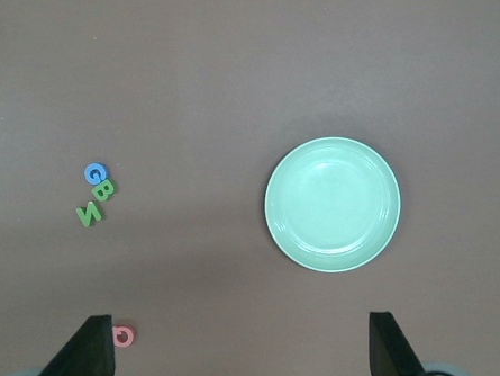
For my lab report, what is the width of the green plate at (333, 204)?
My estimate is 19.9 cm.
